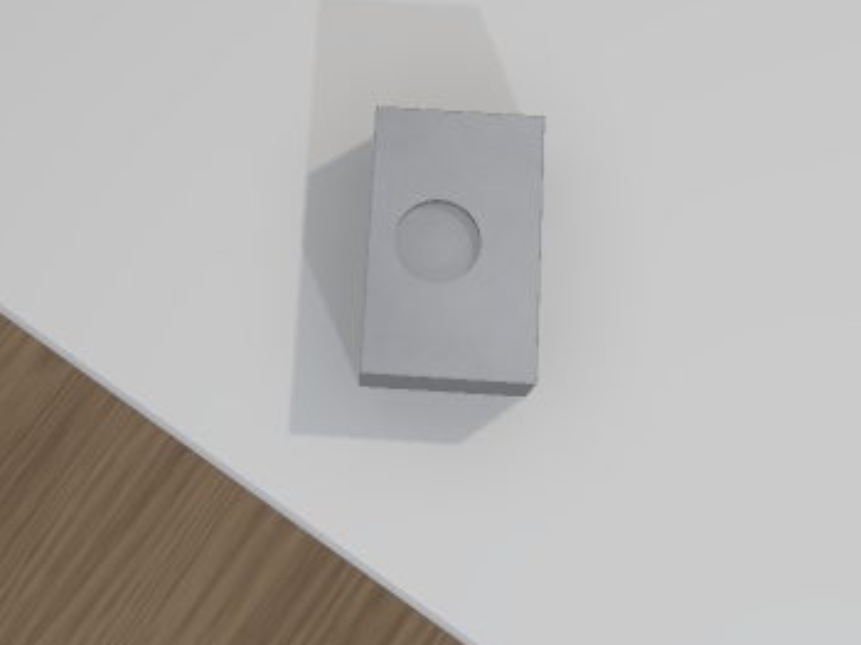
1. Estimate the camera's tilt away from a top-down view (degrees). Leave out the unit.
11
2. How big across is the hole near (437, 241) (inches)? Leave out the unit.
1.0
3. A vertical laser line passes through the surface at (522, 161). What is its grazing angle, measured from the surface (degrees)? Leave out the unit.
90
